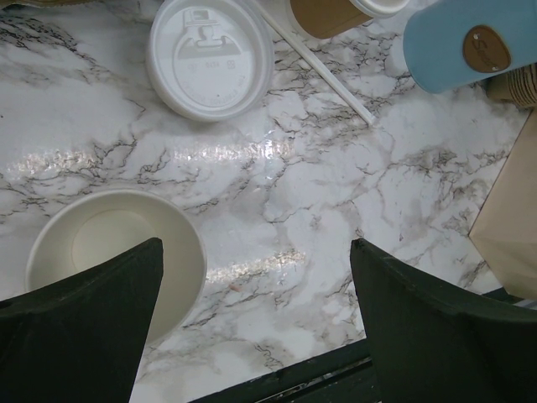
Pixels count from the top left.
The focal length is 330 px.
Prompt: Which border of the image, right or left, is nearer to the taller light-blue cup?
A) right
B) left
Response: A

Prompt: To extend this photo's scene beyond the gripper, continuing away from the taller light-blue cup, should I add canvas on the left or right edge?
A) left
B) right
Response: A

